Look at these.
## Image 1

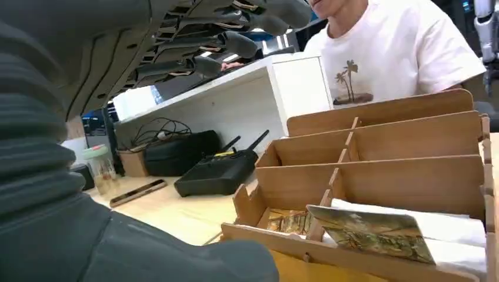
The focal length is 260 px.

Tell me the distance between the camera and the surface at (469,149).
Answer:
8.0in
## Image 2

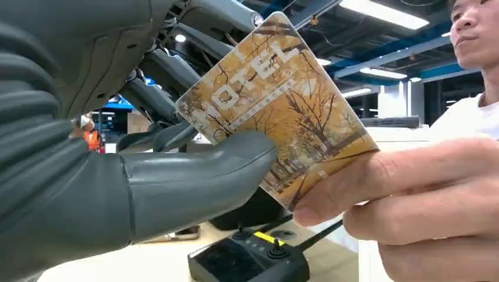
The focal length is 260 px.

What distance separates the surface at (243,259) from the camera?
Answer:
14.4in
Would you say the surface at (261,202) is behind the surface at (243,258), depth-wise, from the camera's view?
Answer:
Yes
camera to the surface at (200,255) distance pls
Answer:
15.7in
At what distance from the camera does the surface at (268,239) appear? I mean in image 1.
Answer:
8.2in
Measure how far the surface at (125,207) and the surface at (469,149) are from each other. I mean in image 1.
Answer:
26.6in
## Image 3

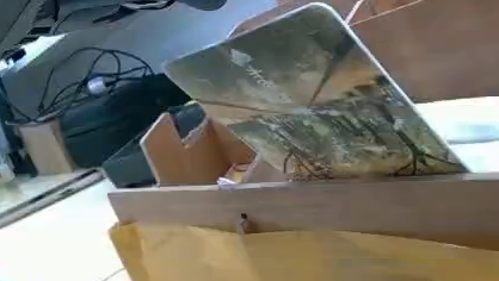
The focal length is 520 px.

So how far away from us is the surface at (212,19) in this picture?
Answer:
31.0in
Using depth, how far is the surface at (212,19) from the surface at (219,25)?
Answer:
0.7in
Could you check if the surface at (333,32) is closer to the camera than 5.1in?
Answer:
Yes
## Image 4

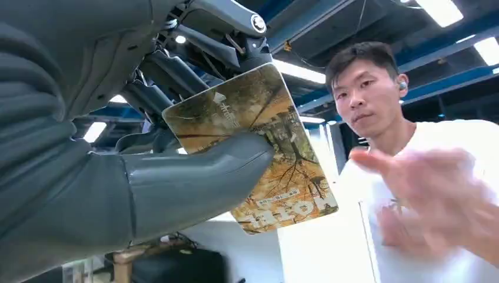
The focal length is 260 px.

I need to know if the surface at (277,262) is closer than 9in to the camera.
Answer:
No
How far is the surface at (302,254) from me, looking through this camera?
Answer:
12.1in
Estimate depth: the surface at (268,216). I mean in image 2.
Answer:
24.6in
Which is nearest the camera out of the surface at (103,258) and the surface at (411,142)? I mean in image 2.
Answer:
The surface at (411,142)
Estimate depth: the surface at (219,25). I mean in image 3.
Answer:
30.8in
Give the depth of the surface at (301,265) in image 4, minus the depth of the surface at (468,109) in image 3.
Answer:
6.1in
